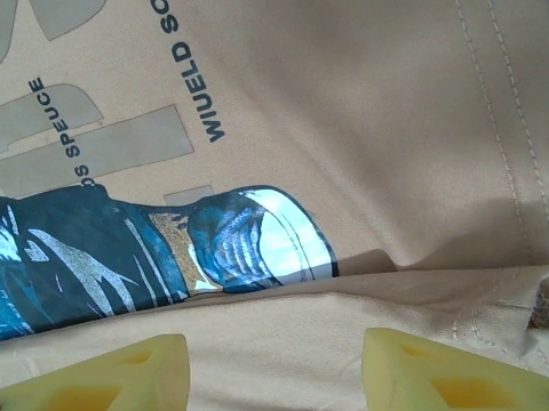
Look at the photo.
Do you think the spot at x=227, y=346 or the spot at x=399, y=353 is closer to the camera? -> spot at x=399, y=353
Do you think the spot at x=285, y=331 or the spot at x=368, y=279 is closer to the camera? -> spot at x=368, y=279
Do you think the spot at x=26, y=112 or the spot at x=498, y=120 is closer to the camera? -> spot at x=498, y=120
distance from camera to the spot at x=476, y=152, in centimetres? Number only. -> 11.8
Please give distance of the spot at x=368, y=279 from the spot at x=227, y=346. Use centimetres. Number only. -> 7.4
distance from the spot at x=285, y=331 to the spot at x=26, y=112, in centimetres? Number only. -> 12.7
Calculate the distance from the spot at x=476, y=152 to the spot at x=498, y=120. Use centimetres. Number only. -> 1.0
